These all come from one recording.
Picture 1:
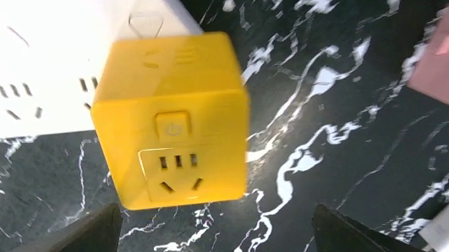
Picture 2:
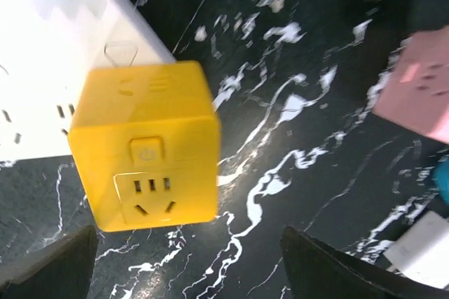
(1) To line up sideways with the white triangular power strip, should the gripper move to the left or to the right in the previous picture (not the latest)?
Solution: left
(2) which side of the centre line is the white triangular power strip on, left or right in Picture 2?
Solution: left
